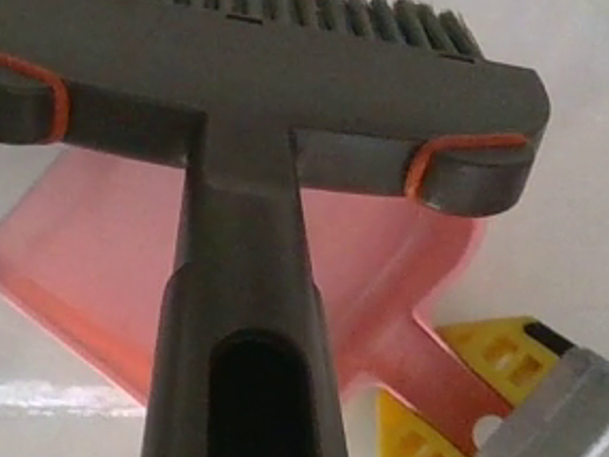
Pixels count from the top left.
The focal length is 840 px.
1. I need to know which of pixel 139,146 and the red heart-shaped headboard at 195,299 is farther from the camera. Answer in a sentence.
I don't see a red heart-shaped headboard.
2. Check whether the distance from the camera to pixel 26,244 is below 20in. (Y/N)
Y.
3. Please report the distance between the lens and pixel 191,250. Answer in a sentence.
Looking through the camera, pixel 191,250 is about 4.9in away.
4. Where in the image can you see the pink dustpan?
54,285
